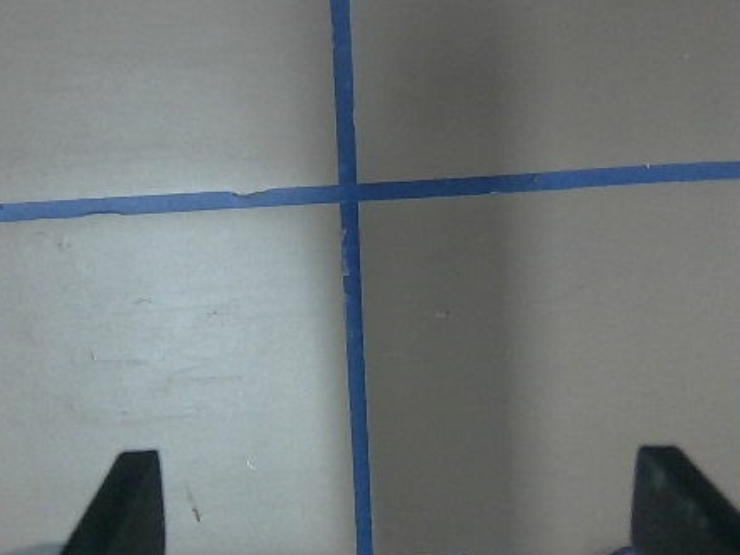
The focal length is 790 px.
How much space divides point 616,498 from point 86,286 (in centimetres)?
34.2

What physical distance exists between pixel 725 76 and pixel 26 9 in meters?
0.362

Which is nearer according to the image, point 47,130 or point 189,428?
point 47,130

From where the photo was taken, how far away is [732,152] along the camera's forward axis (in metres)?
0.433

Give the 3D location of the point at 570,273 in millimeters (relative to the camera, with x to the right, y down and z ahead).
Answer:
(113, -2, 447)

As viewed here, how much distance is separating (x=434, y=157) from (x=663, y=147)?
12.3cm

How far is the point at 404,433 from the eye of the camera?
0.471 meters

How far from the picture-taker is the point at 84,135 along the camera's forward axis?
16.09 inches

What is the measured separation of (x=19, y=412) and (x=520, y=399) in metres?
0.294

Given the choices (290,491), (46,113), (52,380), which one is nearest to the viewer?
(46,113)

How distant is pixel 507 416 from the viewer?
0.471m

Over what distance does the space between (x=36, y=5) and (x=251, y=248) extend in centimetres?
16.4

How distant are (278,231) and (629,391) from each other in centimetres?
22.7

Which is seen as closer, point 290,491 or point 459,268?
point 459,268

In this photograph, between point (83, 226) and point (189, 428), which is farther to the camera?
point (189, 428)

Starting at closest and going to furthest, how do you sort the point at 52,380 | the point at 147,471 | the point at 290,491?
the point at 147,471 → the point at 52,380 → the point at 290,491

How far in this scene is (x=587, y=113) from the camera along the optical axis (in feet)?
1.383

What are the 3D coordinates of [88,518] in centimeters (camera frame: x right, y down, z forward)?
(-4.2, 3.6, 11.6)

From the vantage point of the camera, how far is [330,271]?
439 mm

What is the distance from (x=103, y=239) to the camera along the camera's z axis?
1.397 feet

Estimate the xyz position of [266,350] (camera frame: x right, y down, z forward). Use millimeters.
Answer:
(-59, 42, 450)

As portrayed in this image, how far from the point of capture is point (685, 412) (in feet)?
1.566

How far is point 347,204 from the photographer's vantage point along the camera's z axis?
1.404 feet
